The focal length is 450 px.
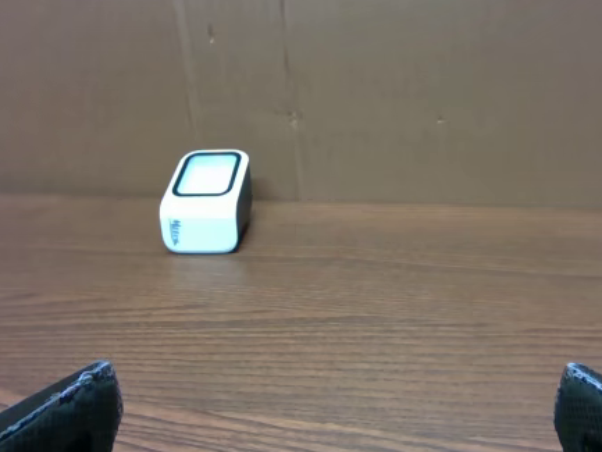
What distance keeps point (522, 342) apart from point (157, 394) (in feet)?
0.95

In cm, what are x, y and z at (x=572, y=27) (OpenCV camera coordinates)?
(30.9, -22.7, 48.5)

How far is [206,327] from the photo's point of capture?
0.41m

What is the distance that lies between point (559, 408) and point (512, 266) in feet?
1.32

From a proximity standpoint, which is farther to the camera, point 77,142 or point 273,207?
point 77,142

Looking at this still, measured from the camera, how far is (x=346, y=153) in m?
0.61

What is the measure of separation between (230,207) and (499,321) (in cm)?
30.2

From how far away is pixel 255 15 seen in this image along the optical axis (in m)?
0.57

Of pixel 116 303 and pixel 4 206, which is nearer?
pixel 116 303

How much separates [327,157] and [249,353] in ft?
1.08

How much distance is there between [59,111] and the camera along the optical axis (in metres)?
0.70

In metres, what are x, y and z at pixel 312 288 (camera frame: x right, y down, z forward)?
(0.012, 0.062, 0.452)

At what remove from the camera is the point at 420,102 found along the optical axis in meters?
0.56

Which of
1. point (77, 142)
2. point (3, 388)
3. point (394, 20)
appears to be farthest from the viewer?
point (77, 142)

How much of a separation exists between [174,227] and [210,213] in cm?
4.7

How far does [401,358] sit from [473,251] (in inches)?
7.56

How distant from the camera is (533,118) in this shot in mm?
537

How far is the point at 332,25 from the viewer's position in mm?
549

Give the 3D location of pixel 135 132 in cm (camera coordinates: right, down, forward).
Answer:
(-24.2, -13.8, 68.2)

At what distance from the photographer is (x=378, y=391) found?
326mm

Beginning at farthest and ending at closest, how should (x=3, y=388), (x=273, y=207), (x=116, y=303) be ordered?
(x=273, y=207) → (x=116, y=303) → (x=3, y=388)

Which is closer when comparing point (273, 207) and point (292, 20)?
point (292, 20)

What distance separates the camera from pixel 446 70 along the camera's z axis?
53.8 centimetres
